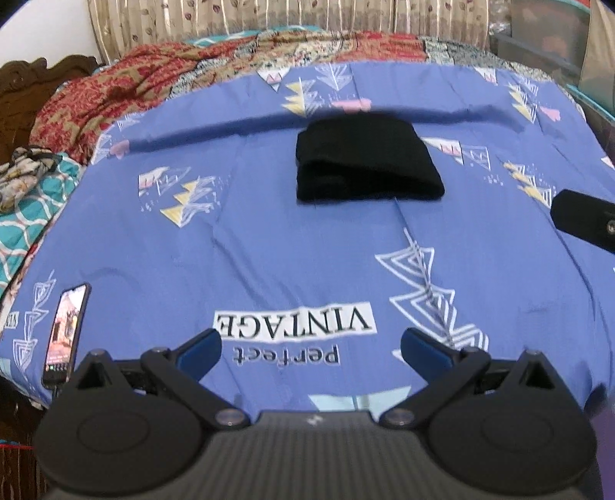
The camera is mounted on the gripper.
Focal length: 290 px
Point <436, 82> appears at a camera distance of 21.4 in.
The distance between the lens and point <517, 92> is 20.7 in.
Point <205, 77> is at a depth of 24.2 in.
In this image, the depth of point <414, 183> is roughly 14.4 in.
The distance separating point <414, 183> and point <517, 92> is roughly 22.5 in.
Seen from the camera, point <190, 105> lies at a depth of 23.2 in.
